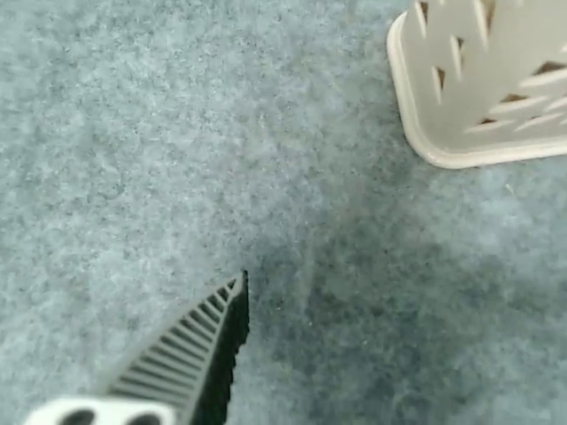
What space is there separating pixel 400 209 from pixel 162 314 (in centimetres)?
9.4

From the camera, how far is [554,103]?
0.11 meters

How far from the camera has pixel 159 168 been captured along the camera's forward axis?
149 millimetres

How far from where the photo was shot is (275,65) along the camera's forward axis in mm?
152

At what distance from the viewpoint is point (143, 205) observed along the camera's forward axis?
0.483 ft

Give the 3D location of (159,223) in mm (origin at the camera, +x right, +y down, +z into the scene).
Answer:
(-42, 6, 146)

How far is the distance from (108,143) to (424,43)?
0.12 meters

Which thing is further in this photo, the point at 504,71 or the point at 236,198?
the point at 236,198

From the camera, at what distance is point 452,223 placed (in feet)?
0.49

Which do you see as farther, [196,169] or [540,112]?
[196,169]

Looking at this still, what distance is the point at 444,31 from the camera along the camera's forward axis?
0.393ft

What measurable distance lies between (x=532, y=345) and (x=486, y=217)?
48 millimetres

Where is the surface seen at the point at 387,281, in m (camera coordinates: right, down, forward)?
(0.041, 0.026, 0.146)

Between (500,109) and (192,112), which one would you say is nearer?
(500,109)

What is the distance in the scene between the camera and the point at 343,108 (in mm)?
154

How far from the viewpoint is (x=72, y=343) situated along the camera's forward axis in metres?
0.14

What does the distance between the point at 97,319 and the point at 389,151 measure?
4.78 inches

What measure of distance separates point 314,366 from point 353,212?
0.184 feet

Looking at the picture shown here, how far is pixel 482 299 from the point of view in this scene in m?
0.15

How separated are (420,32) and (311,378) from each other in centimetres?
12.4

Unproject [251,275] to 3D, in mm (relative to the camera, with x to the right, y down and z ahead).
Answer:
(-8, 24, 144)
